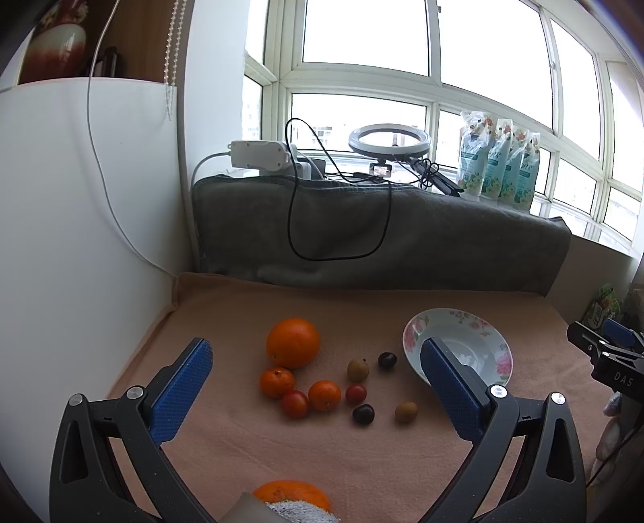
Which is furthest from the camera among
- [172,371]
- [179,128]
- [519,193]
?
[519,193]

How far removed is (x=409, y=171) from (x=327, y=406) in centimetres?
49.0

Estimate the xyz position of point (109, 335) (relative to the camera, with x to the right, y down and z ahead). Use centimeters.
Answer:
(-27.0, 9.0, 22.7)

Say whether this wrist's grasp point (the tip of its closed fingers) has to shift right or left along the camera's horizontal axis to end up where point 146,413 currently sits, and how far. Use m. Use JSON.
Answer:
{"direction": "left", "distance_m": 0.055}

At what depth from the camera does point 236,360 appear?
308 millimetres

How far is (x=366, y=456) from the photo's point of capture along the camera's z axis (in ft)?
0.64

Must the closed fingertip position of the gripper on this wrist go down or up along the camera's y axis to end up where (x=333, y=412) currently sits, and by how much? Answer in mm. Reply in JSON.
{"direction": "down", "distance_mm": 132}

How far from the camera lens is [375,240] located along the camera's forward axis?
394 mm

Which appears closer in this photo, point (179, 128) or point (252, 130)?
point (179, 128)

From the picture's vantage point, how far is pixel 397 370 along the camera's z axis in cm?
30.1

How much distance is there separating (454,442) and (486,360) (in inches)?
5.88

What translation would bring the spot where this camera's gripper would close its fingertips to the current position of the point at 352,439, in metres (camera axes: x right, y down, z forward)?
(0.038, 0.150, 0.085)

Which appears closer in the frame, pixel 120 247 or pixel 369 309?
pixel 120 247

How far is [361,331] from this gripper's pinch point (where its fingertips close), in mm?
256

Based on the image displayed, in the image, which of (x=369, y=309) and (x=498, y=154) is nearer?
(x=369, y=309)

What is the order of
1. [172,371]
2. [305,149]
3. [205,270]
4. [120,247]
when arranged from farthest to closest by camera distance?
1. [305,149]
2. [205,270]
3. [120,247]
4. [172,371]

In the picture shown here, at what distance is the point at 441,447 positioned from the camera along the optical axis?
192mm

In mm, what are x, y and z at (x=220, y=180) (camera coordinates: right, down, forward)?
(-170, -152, 392)

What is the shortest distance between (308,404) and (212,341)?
173mm

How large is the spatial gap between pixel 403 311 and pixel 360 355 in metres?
0.13

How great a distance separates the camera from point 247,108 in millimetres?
770

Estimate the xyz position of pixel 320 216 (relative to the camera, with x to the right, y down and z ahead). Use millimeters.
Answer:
(5, -77, 376)

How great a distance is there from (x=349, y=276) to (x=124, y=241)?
356 millimetres

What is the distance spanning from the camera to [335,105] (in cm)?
96.3

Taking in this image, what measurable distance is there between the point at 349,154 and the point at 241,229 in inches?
31.94

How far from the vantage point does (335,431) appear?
0.23 metres

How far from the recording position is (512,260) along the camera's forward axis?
0.40m
